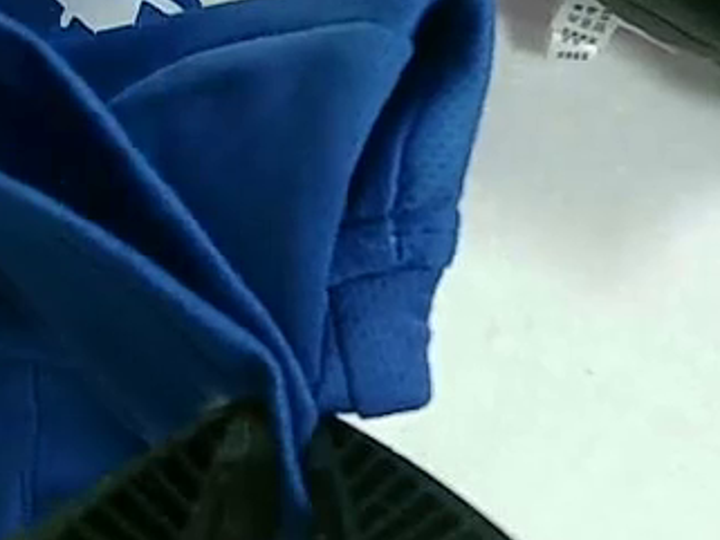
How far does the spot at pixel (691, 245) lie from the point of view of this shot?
Close to 254 mm.
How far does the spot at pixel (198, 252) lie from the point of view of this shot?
Close to 144 mm.
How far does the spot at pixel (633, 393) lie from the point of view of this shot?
Close to 248 mm.
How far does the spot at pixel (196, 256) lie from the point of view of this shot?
Close to 144 mm.
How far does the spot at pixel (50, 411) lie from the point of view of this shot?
Close to 194 mm.
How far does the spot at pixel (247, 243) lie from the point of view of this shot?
Close to 149 mm.
